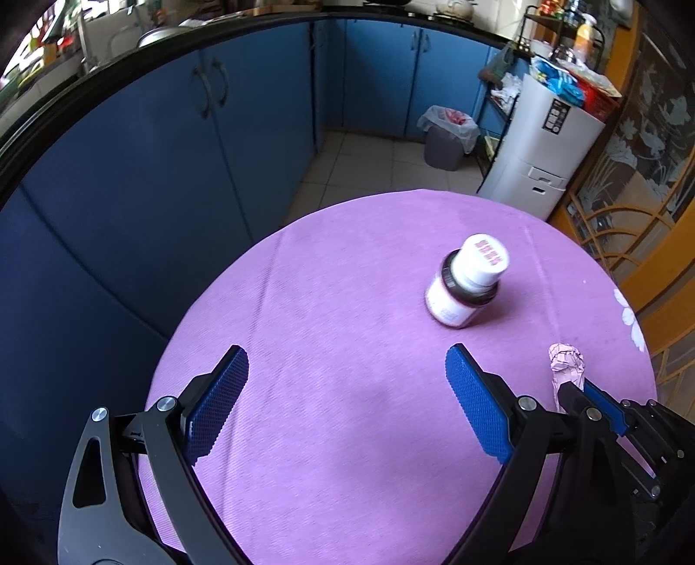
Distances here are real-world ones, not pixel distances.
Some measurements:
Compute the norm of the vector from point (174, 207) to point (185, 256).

about 9.9 centimeters

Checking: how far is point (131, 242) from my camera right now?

about 28.0 centimeters

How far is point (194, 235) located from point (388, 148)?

about 126.0 centimeters

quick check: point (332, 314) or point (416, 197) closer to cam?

point (332, 314)

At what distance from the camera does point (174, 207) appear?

about 36.8 centimeters

